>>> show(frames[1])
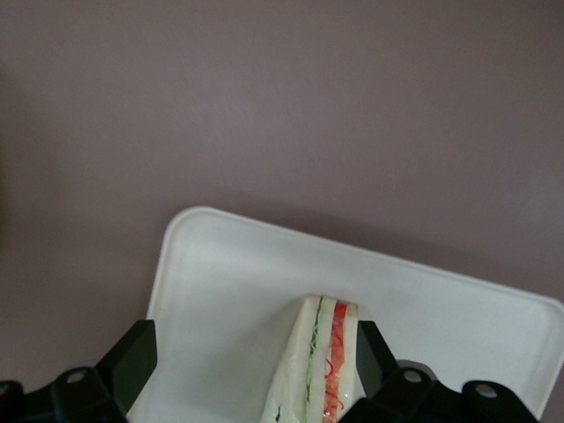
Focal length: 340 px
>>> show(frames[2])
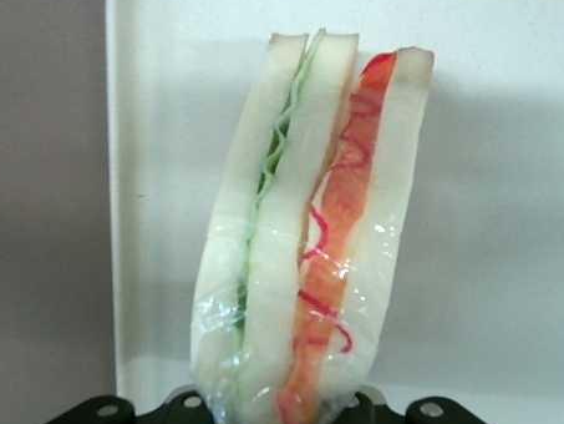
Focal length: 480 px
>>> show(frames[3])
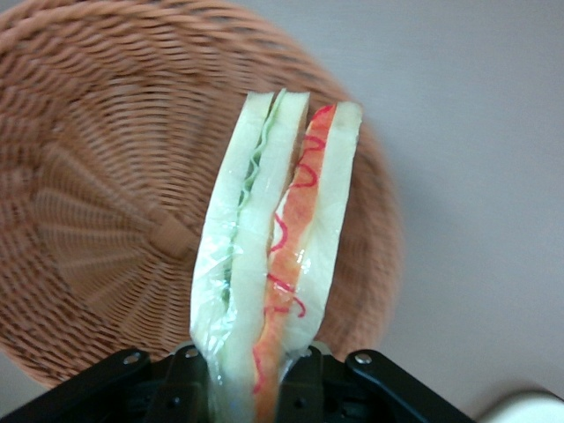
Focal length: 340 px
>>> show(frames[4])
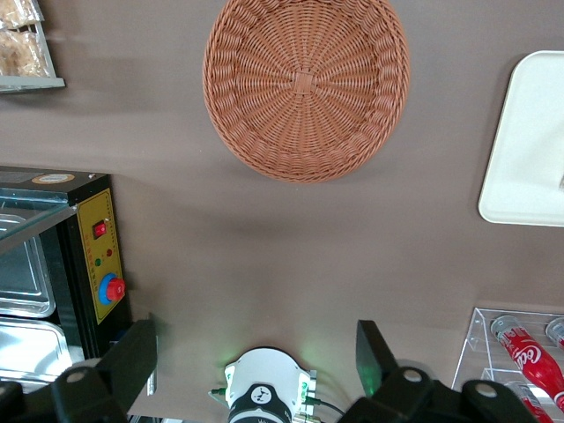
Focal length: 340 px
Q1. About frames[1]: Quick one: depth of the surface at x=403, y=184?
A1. 30.2 cm

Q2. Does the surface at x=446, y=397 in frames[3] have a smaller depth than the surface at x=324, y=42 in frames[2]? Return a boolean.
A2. False

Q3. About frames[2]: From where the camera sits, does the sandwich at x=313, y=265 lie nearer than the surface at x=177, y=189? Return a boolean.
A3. True

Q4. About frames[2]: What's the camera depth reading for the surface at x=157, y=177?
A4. 20.5 cm

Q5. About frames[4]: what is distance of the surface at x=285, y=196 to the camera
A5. 60.6 cm

